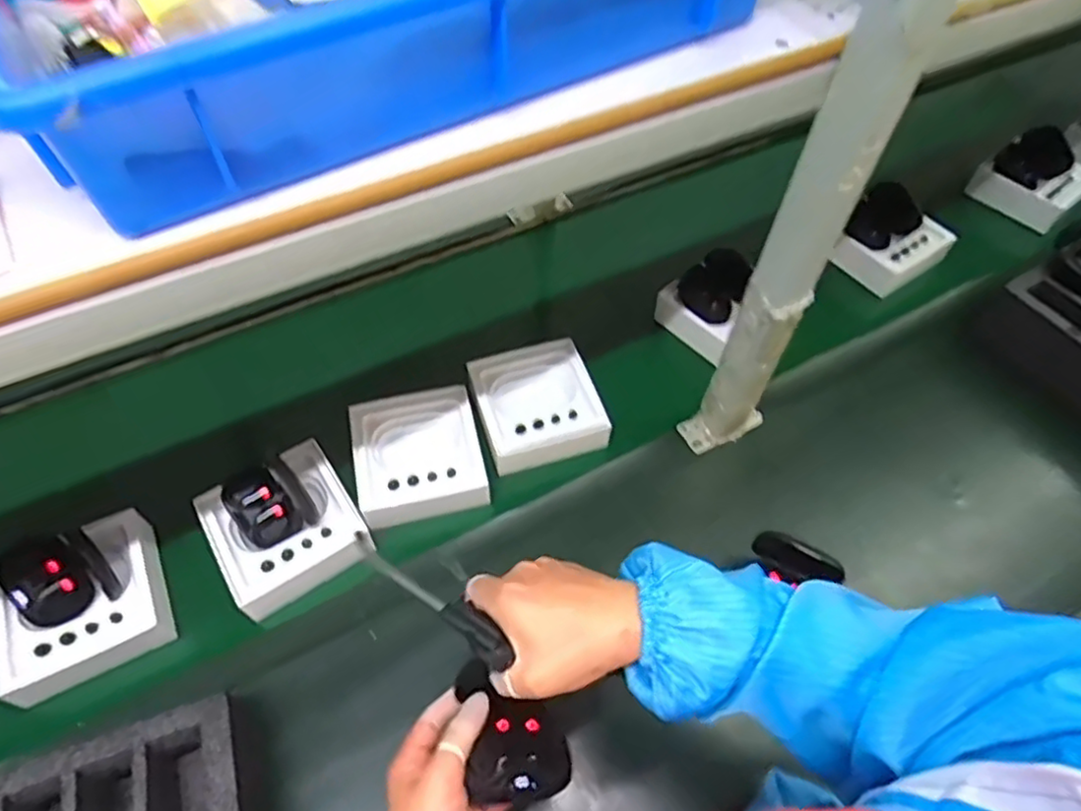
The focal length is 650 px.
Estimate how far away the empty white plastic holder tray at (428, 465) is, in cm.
73.3
